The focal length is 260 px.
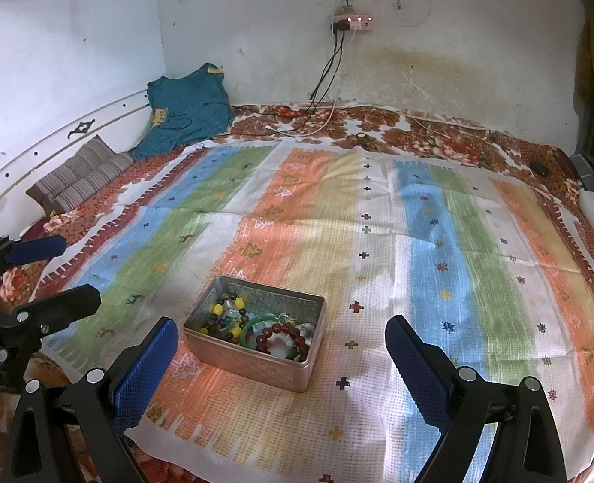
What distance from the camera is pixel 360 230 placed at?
1.528ft

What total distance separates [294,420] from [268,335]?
0.112 m

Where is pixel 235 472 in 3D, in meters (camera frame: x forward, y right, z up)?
(0.169, -0.054, -0.213)

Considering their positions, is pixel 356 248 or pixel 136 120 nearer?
pixel 356 248

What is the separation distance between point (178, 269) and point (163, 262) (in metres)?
0.041

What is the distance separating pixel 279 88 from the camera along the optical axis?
1.059m

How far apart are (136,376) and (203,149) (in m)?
0.919

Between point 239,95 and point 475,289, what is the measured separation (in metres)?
1.240

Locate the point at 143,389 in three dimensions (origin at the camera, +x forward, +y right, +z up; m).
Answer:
(0.071, -0.054, -0.052)

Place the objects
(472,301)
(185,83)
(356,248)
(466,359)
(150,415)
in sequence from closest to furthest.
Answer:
(150,415) < (466,359) < (472,301) < (356,248) < (185,83)

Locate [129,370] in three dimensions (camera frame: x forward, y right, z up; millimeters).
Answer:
(67, -55, -43)

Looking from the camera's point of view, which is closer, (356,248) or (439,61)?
(356,248)

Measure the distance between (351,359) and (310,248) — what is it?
0.216 meters

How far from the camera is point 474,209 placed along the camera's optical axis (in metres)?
0.536

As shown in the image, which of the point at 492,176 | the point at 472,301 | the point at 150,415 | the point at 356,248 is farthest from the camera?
the point at 492,176

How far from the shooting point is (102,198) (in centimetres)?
64.3

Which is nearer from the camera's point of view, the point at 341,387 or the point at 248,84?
the point at 341,387

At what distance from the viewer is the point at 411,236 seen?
0.454 metres

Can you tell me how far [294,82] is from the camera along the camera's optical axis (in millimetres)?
1023

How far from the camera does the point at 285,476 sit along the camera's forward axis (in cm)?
17.0

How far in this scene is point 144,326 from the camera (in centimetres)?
31.5

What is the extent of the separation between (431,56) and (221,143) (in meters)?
0.912

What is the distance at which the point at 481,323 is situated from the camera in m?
0.308
